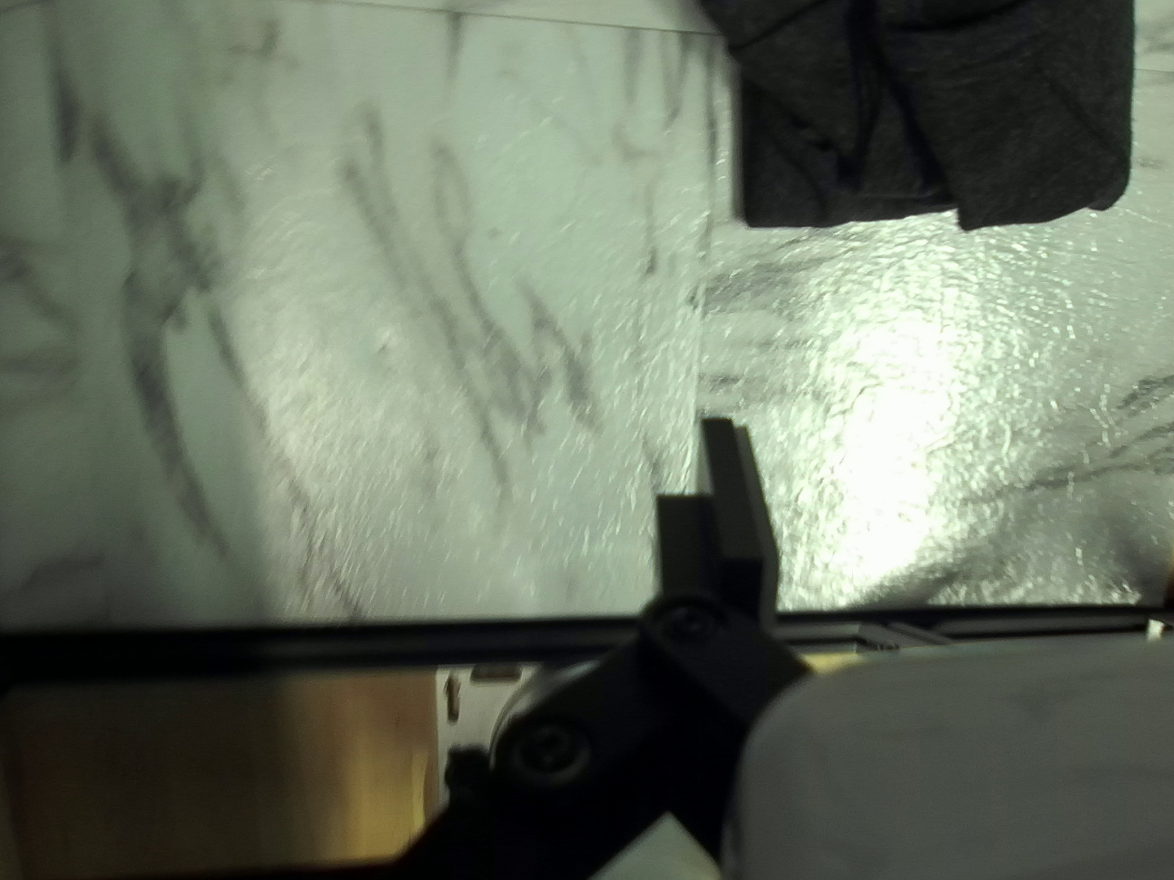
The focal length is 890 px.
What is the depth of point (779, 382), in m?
0.49
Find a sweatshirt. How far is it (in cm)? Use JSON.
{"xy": [1012, 121], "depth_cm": 39.2}
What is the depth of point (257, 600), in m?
0.48
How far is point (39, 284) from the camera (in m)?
0.42
